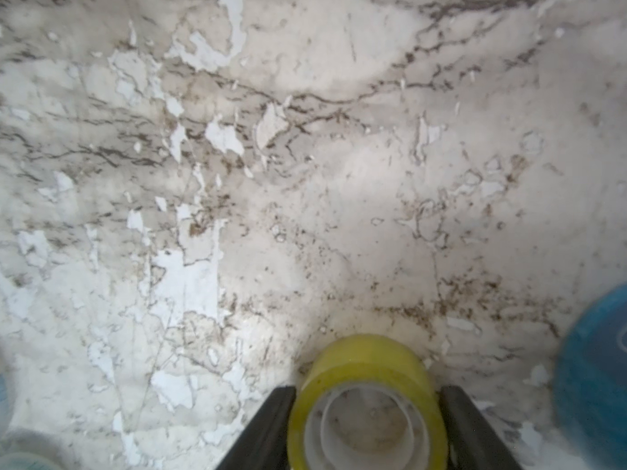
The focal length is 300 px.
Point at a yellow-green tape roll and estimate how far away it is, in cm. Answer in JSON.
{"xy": [367, 436], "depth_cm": 10.0}
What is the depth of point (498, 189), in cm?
8.9
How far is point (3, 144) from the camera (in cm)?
9.9
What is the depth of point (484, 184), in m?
0.090
